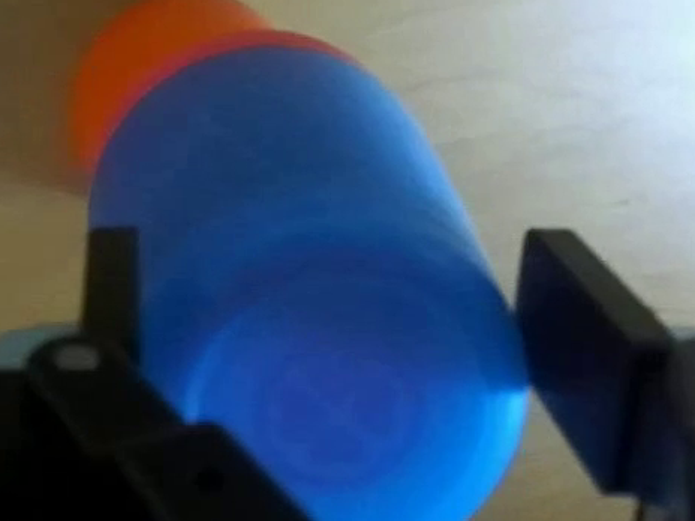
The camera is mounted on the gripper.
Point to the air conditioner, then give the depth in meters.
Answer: Not found.
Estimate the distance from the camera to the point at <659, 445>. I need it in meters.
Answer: 0.126 meters.
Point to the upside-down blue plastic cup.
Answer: <300, 219>
